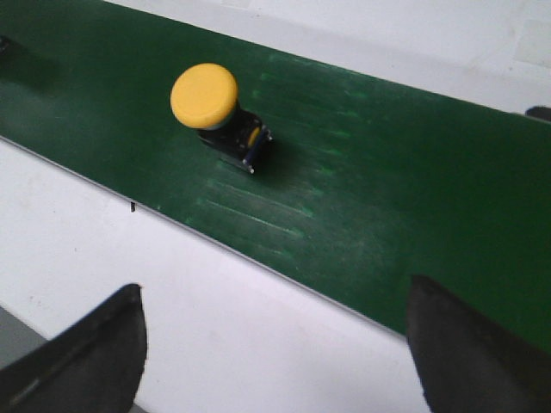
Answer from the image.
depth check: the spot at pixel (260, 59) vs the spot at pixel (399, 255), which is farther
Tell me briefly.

the spot at pixel (260, 59)

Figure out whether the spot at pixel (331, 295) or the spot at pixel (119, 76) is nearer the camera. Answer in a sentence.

That would be the spot at pixel (331, 295).

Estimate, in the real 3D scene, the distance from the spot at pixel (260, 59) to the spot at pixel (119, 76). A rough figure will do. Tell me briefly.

Just about 5 in.

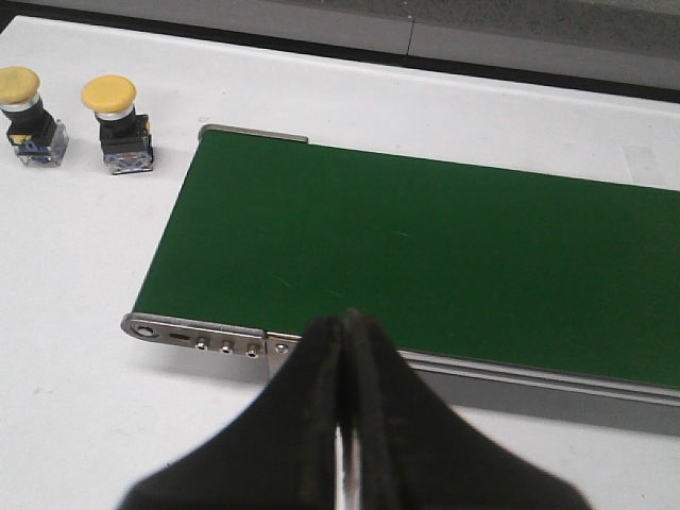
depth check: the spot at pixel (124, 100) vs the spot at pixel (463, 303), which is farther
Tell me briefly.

the spot at pixel (124, 100)

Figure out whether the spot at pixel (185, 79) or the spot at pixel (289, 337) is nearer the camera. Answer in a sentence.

That would be the spot at pixel (289, 337).

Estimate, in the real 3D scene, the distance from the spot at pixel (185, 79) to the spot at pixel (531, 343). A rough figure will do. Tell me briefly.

Just about 16 in.

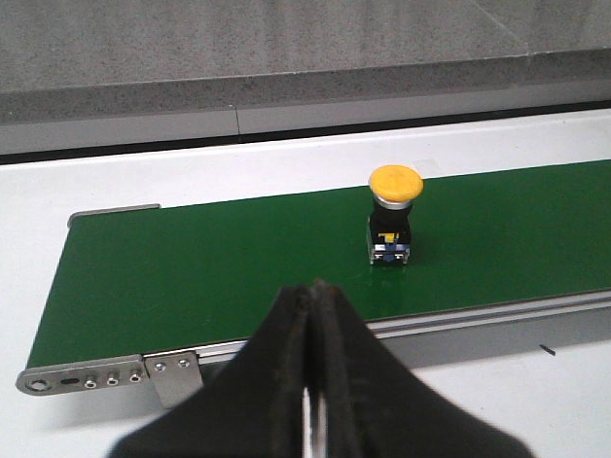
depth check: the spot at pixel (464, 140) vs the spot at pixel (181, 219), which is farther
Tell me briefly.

the spot at pixel (464, 140)

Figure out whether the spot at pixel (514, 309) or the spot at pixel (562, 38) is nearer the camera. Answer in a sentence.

That would be the spot at pixel (514, 309).

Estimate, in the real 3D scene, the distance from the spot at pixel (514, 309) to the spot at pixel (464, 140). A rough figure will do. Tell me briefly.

Just about 13 in.

